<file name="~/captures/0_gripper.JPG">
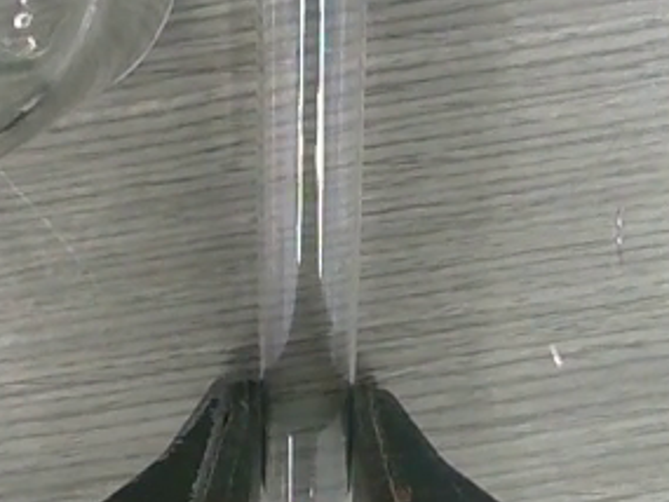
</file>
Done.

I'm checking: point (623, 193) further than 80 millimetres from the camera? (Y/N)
Y.

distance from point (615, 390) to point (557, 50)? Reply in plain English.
A straight line from point (615, 390) to point (557, 50) would be 56 millimetres long.

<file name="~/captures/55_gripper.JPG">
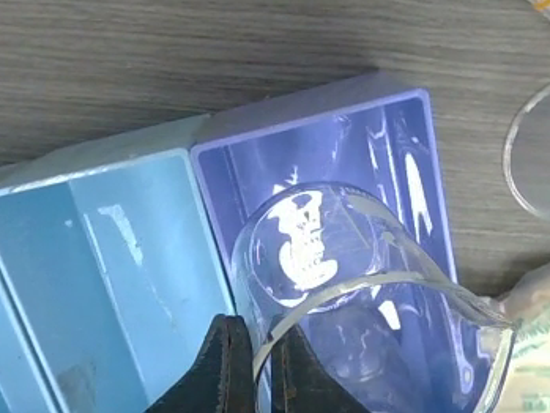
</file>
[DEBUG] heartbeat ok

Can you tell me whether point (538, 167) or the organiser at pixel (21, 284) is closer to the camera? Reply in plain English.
Comparing point (538, 167) with the organiser at pixel (21, 284), the nearer to the camera is the organiser at pixel (21, 284).

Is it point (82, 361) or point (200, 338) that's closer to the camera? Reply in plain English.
In this photo, of point (82, 361) and point (200, 338), the one closer to the camera is point (82, 361).

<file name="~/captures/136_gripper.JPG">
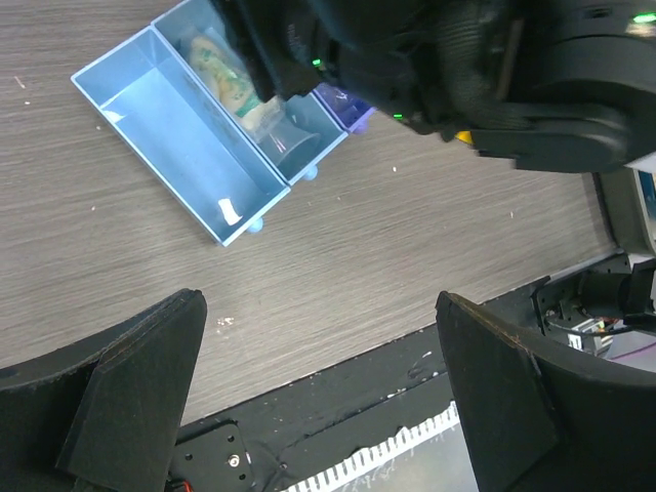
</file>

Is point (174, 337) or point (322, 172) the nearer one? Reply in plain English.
Of the two, point (174, 337) and point (322, 172), the one nearest the camera is point (174, 337).

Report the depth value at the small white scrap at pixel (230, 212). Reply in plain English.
The camera sees the small white scrap at pixel (230, 212) at a depth of 394 millimetres.

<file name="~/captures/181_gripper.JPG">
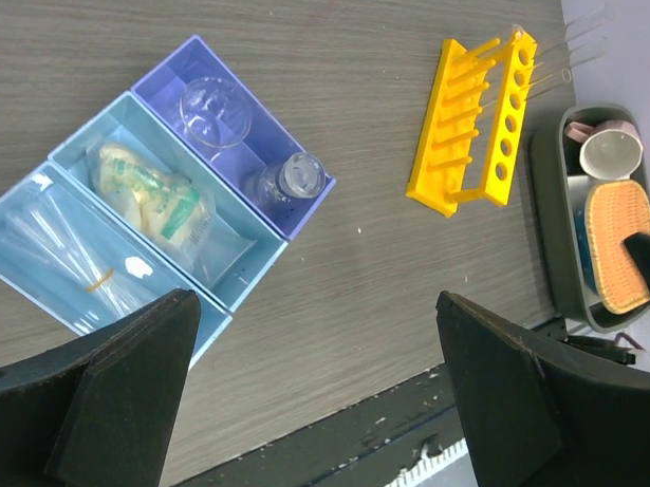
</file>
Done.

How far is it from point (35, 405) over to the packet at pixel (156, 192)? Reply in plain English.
Measured point to point, point (35, 405) and the packet at pixel (156, 192) are 296 millimetres apart.

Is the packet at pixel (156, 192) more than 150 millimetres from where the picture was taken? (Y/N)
Y.

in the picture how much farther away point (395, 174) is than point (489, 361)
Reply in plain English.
Seen from the camera, point (395, 174) lies further off than point (489, 361) by about 412 millimetres.

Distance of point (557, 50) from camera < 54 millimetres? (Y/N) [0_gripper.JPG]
N.

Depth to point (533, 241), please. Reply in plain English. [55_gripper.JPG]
From the lens, point (533, 241) is about 274 millimetres away.

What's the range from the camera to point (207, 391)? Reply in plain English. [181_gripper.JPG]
The z-distance from the camera to point (207, 391) is 385 millimetres.

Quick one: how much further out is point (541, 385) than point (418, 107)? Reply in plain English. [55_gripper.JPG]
The depth offset of point (541, 385) relative to point (418, 107) is 82 millimetres.

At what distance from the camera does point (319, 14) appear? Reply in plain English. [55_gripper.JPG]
Along the camera's viewing axis, point (319, 14) is 247 millimetres out.

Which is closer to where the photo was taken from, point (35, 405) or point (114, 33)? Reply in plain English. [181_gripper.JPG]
In the comparison between point (35, 405) and point (114, 33), the closer to the camera is point (35, 405).

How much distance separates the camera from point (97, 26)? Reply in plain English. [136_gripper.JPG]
By my estimate, point (97, 26) is 359 millimetres from the camera.

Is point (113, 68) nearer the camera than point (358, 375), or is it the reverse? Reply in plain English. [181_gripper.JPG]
Of the two, point (113, 68) and point (358, 375), the one nearest the camera is point (113, 68).

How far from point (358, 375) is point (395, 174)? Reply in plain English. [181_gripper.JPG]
Straight-line distance, point (395, 174) to point (358, 375): 244 millimetres.

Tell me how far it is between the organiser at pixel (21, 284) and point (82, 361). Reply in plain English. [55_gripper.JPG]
Between the organiser at pixel (21, 284) and point (82, 361), the distance is 48 millimetres.

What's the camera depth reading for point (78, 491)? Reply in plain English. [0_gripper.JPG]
The range from the camera to point (78, 491) is 156 millimetres.

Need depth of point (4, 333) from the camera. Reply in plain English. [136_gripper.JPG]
Relative to the camera, point (4, 333) sits at a depth of 329 millimetres.

